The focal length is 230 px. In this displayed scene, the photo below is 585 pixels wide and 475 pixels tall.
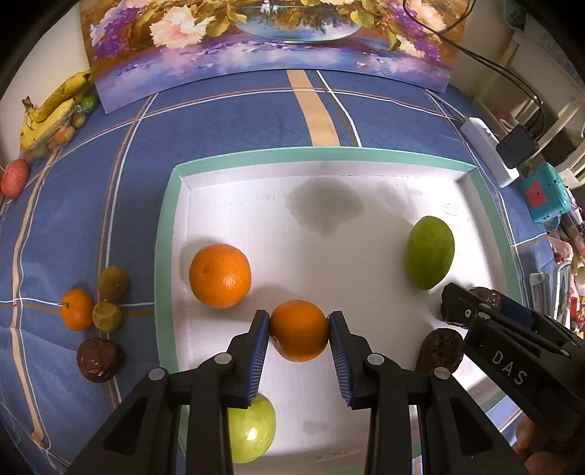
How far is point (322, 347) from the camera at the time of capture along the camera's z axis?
0.11m

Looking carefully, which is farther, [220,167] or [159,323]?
[220,167]

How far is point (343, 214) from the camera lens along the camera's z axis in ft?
0.55

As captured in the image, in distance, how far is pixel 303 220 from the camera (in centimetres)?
16.2

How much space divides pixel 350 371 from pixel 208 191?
15.7 cm

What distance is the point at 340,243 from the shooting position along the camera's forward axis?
0.520ft

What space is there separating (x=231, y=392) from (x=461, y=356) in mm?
143

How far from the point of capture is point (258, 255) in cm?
15.1

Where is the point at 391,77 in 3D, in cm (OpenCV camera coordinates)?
(15.3, -28.8, 24.9)

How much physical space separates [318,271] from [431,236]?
0.270 ft

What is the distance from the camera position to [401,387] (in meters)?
0.06

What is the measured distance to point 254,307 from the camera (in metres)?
0.14

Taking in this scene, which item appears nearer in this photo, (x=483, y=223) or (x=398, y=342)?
(x=398, y=342)

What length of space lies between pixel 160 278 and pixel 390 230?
0.548 ft

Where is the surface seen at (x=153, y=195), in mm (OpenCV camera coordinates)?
(-122, -52, 159)

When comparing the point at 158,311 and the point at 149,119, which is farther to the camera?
the point at 149,119

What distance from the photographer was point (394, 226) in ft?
0.55
